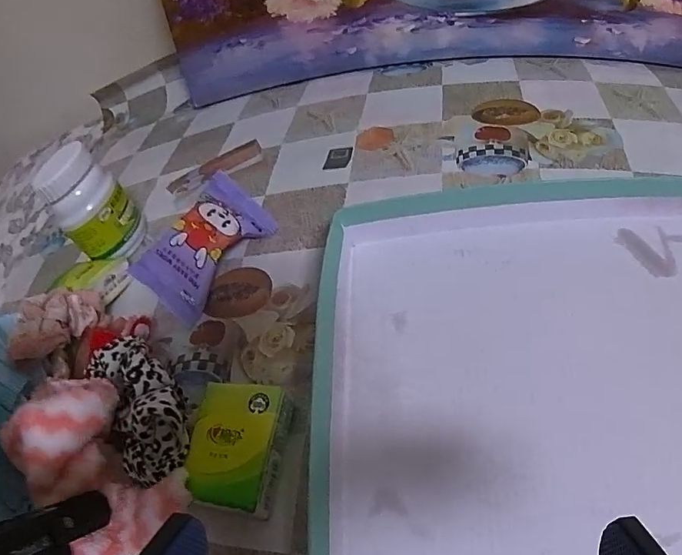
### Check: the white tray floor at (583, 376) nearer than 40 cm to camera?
yes

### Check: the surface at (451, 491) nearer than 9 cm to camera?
no

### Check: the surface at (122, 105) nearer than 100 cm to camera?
yes

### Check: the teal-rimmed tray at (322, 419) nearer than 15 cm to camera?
no

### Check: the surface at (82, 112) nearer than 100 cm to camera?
yes

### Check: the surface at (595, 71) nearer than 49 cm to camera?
yes

